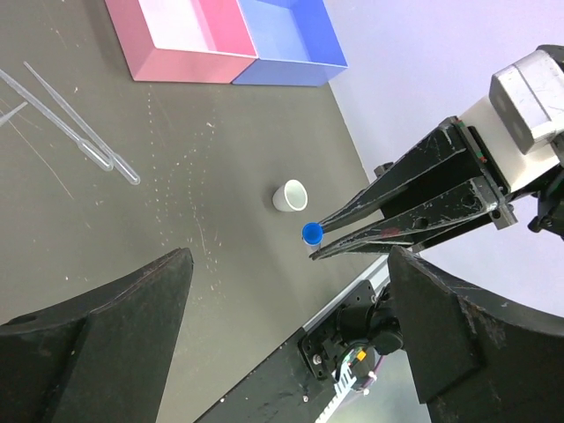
Query: Is the pink bin at (x=152, y=33) to the right of the white round cup or to the left of it, in the image?
A. right
B. left
Result: B
Query: If the robot picked up the blue cap at (x=312, y=233), would it need to carry it left or right to reach the pink bin at (x=152, y=33)?
A. right
B. left
Result: B
Query: i need to know: does the white round cup go farther from the camera or closer to the camera when it's moved to the blue cap at (x=312, y=233)?
A. closer
B. farther
Result: A
Query: Would the fingertips overshoot the level of the pink bin at (x=152, y=33) were the gripper moved 20 inches forward along its axis?
A. Yes
B. No
Result: A
Query: Which way in the image, up or down, should the robot move the white round cup to put it at the pink bin at (x=152, y=33)?
A. down
B. up
Result: B
Query: Compared with the blue cap at (x=312, y=233), is the pink bin at (x=152, y=33) down or up in the picture?
A. up
B. down
Result: A
